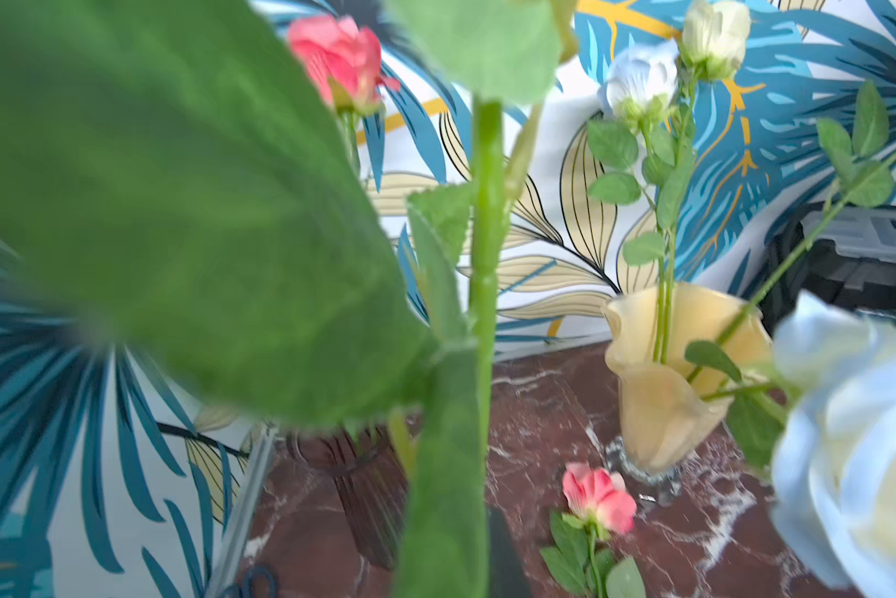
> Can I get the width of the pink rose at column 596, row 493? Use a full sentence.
To fit around the pink rose at column 596, row 493, the fingers should spread 5.2 cm.
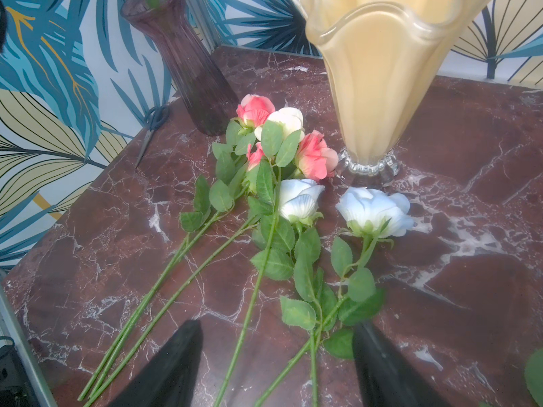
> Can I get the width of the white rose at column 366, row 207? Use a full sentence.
To fit around the white rose at column 366, row 207, the fingers should spread 5.0 cm.
